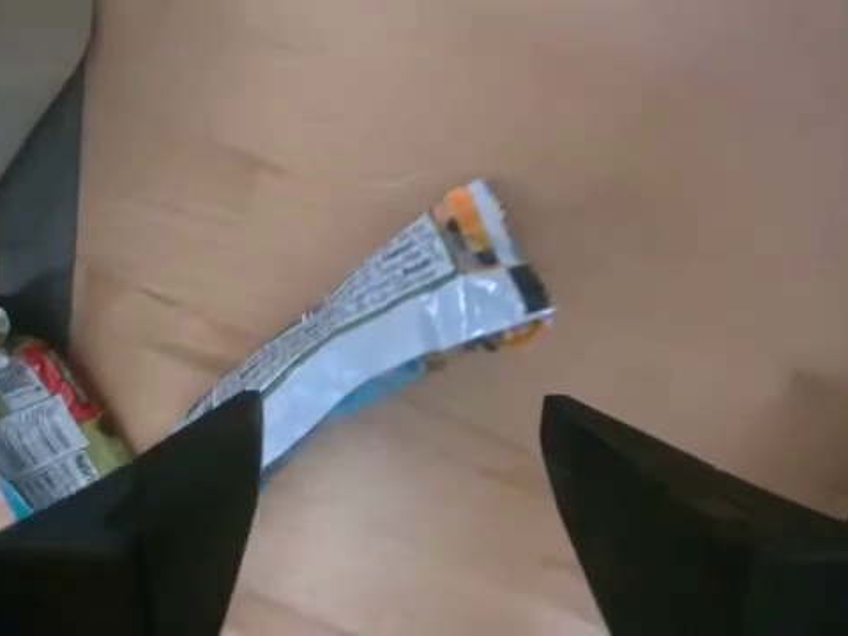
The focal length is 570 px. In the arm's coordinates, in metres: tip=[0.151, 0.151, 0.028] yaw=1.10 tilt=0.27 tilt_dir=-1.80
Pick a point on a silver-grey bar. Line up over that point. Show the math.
Silver-grey bar: pixel (377, 336)
Where the gripper would land: (429, 361)
Error right in the image ~ -0.013 m
Error up in the image ~ 0.005 m
Image right, in the arm's axes = (cos(yaw), sin(yaw)) = (cos(1.10), sin(1.10)) = (0.454, 0.891)
Image up, in the arm's axes = (-sin(yaw), cos(yaw)) = (-0.891, 0.454)
Move = error right * image right + error up * image up = -0.013 * (0.454, 0.891) + 0.005 * (-0.891, 0.454) = (-0.010, -0.009) m
Target = tip + move = (0.151, 0.151) + (-0.010, -0.009) = (0.141, 0.142) m
Length of the move = sqrt((-0.010)**2 + (-0.009)**2) = 0.013 m
Already lined up (within 0.02 m)? 0.013 < 0.02, so yes
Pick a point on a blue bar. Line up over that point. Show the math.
Blue bar: pixel (25, 424)
Where the gripper would land: (429, 361)
Error right in the image ~ -0.112 m
Error up in the image ~ -0.033 m
Image right, in the arm's axes = (cos(yaw), sin(yaw)) = (cos(1.10), sin(1.10)) = (0.454, 0.891)
Image up, in the arm's axes = (-sin(yaw), cos(yaw)) = (-0.891, 0.454)
Move = error right * image right + error up * image up = -0.112 * (0.454, 0.891) + (-0.033) * (-0.891, 0.454) = (-0.021, -0.115) m
Target = tip + move = (0.151, 0.151) + (-0.021, -0.115) = (0.130, 0.036) m
Length of the move = sqrt((-0.021)**2 + (-0.115)**2) = 0.117 m
Already lined up (within 0.02 m)? 0.117 >= 0.02, so no
